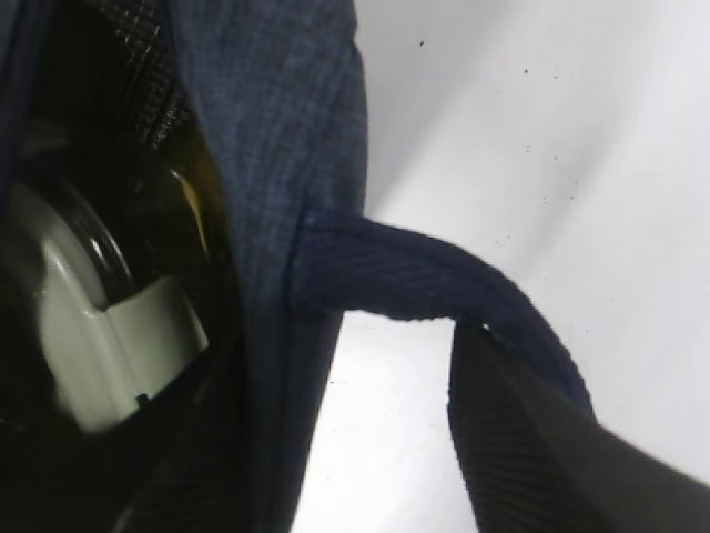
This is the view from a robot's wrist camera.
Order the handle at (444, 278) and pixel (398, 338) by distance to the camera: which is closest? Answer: The handle at (444, 278) is in front.
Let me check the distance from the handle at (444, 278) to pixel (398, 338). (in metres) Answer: Estimated: 0.178 m.
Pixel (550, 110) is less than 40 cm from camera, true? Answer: Yep
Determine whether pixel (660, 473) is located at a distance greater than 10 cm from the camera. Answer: Nope
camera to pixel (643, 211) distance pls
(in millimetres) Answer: 263 mm or so.
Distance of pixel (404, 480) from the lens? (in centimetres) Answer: It's about 28.2 cm away.
